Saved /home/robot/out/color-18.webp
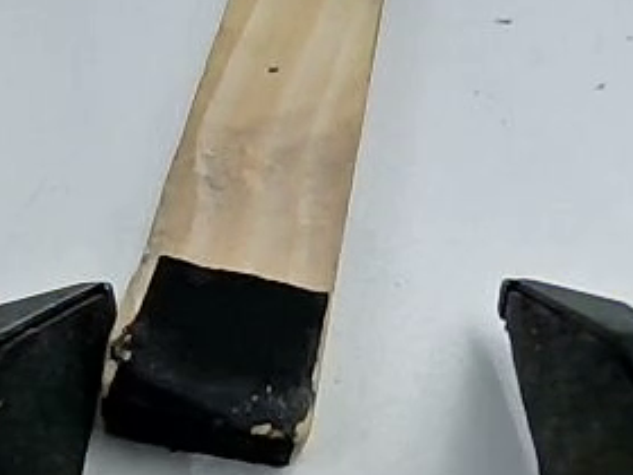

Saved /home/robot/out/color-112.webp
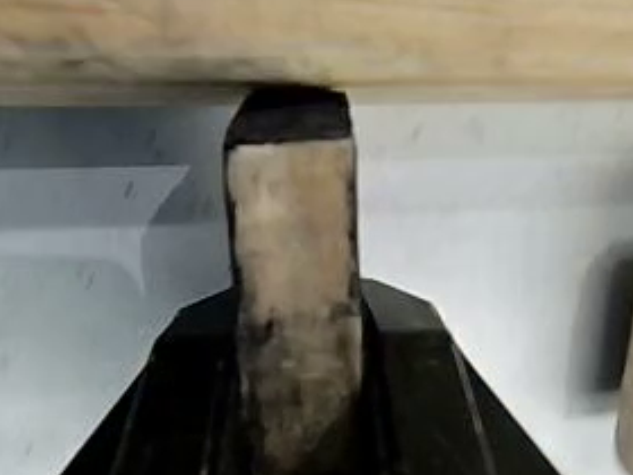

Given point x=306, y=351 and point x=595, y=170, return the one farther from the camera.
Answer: Point x=595, y=170
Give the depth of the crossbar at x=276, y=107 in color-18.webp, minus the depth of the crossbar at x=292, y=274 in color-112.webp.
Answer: 4.3 cm
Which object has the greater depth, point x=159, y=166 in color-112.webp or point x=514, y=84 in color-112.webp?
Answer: Point x=159, y=166 in color-112.webp
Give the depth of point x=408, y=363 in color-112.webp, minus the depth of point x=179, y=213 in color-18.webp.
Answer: -2.5 cm
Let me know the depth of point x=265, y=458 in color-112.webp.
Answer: 7.2 cm
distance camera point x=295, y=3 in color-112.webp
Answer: 6.5 cm
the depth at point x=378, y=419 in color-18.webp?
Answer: 9.4 cm
